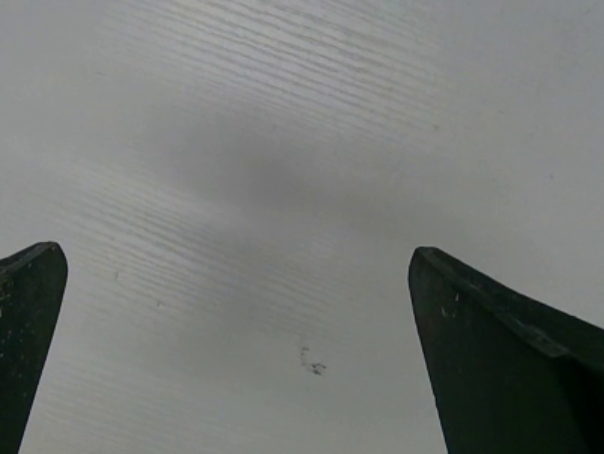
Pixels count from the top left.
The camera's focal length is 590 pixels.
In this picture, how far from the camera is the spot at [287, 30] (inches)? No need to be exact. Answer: 10
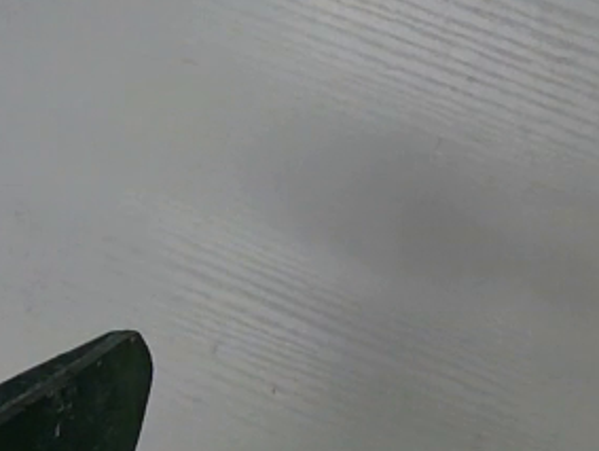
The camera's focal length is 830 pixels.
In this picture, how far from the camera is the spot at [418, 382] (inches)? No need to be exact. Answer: 11
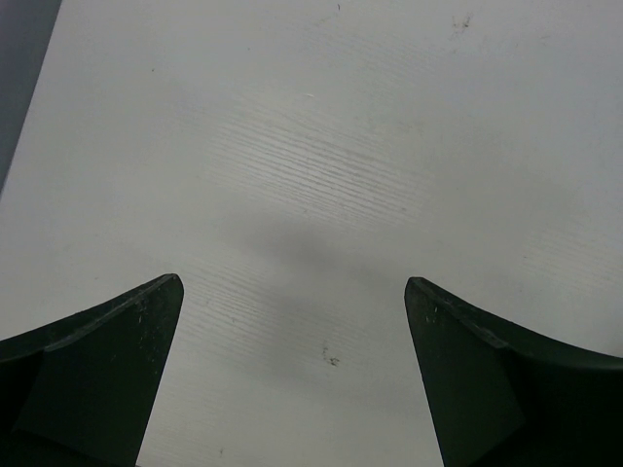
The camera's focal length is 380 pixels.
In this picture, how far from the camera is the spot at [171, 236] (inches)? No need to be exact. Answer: 11
